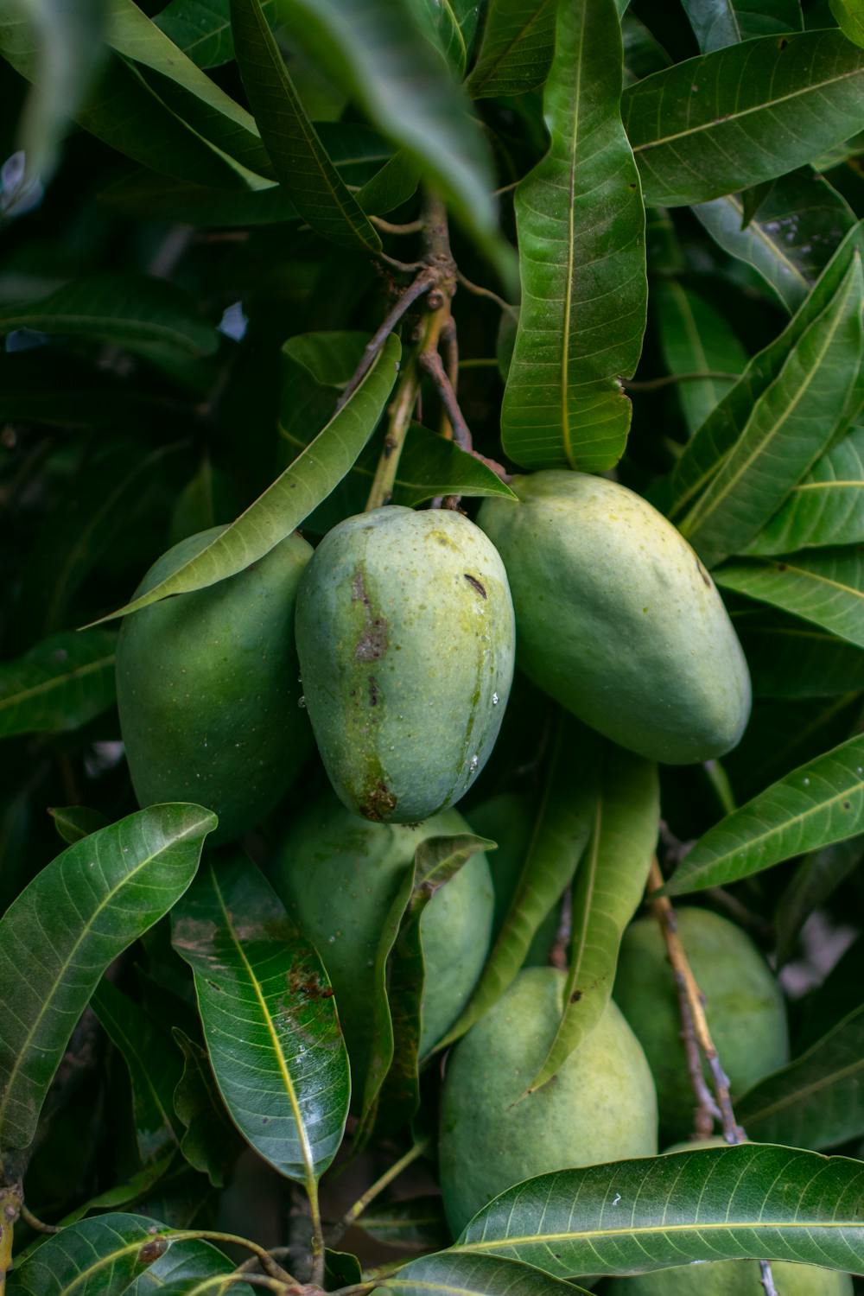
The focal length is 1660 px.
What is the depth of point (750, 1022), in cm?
66.9
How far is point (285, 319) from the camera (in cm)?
80.6
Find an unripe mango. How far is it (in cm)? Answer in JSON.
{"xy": [406, 657], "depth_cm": 52.5}
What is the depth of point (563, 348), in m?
0.577
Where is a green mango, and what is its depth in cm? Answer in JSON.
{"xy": [215, 687], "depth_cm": 55.9}
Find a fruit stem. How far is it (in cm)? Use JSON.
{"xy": [384, 1182], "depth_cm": 61.0}
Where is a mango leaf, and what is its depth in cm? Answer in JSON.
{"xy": [606, 896], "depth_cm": 64.5}
